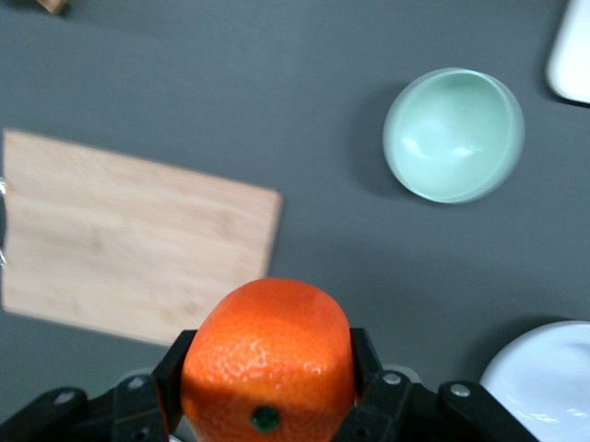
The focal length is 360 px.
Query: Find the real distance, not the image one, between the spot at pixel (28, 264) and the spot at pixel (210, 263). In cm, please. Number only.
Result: 23.8
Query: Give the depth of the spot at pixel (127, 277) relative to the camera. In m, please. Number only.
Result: 0.456
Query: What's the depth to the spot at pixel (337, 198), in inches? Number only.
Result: 17.3
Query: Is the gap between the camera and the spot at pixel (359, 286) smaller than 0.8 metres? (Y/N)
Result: Y
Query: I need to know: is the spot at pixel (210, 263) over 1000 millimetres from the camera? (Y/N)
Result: N
